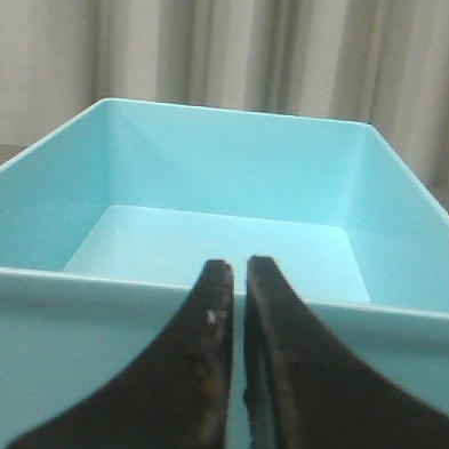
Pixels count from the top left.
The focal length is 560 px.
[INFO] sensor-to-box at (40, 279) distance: 20.1 cm
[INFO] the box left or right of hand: left
